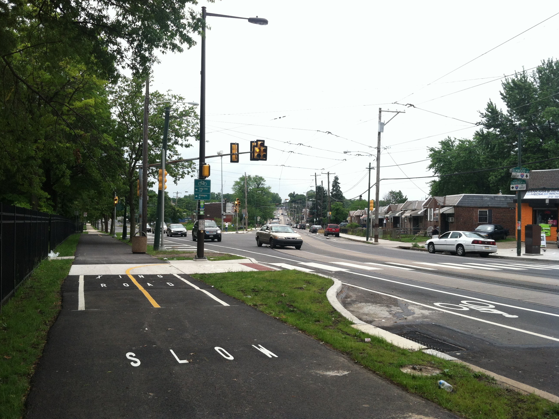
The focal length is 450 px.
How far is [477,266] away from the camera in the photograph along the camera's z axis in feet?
63.8

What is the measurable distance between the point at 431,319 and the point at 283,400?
201 inches

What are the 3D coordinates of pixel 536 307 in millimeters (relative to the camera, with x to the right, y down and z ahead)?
(5640, 2162, 9981)

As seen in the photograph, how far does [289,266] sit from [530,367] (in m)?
12.5

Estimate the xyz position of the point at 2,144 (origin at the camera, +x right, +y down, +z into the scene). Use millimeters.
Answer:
(-7409, -1733, 12135)

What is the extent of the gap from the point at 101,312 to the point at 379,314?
216 inches

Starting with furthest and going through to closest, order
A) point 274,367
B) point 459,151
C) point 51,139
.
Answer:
point 459,151, point 51,139, point 274,367

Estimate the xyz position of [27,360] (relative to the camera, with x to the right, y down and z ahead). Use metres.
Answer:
(-3.09, 1.85, 5.56)

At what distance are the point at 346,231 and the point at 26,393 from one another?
6996 cm

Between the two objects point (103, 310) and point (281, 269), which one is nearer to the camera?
point (103, 310)

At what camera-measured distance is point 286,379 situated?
5.21m

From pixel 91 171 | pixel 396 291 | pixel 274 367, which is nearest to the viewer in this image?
pixel 274 367

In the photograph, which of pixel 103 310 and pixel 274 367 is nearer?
pixel 274 367

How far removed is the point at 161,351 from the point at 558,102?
57928 millimetres

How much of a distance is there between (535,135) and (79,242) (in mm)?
48883

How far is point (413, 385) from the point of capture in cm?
496

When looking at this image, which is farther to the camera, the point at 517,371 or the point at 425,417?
the point at 517,371

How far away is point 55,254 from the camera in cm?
2132

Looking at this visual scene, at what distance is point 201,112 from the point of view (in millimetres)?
19201

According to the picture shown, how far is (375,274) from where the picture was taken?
16.1m

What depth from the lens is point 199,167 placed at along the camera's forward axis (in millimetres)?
19529

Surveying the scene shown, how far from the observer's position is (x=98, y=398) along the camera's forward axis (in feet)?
14.9

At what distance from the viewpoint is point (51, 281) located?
40.3 ft
